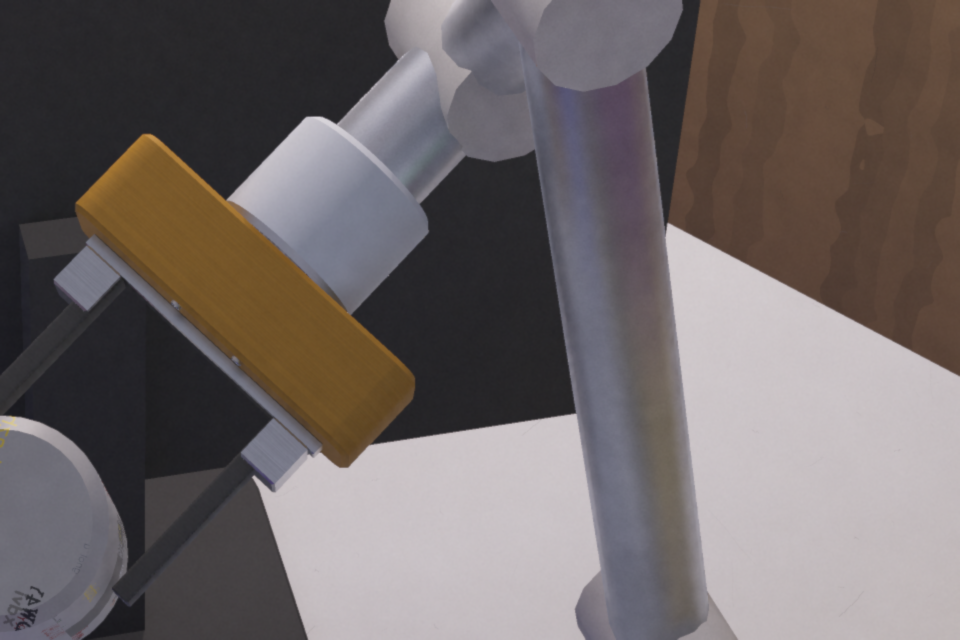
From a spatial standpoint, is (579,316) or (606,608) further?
(606,608)

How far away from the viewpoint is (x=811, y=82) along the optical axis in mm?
2247

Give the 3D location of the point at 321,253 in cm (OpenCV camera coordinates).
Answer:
(-6.5, -2.7, 132.3)

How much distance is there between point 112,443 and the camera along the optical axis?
1.589m

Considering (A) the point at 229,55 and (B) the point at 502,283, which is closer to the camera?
(A) the point at 229,55

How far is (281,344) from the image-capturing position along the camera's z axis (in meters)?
1.319

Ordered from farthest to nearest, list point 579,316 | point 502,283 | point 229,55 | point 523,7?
point 502,283, point 229,55, point 579,316, point 523,7

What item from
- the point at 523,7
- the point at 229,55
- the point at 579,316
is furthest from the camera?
the point at 229,55

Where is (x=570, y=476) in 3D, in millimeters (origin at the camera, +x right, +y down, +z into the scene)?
(51, 88, 1809)

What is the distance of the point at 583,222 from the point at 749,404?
1.840ft

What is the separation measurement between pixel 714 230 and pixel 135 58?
0.978 m

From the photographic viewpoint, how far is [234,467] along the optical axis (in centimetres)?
132.9

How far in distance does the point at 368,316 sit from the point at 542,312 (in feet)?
0.308

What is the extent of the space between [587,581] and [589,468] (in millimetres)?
307

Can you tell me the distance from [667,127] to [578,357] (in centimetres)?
23.0

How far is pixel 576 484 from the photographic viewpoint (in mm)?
1805

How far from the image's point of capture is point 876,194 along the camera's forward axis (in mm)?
2265

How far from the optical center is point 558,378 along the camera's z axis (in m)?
1.687

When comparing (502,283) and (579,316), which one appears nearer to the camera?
(579,316)

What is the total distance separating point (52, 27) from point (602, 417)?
11.83 inches

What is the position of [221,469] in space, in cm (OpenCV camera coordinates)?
(-14.2, 8.2, 178.0)

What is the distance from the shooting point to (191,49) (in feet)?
4.825

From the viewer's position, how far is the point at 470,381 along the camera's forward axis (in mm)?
1670
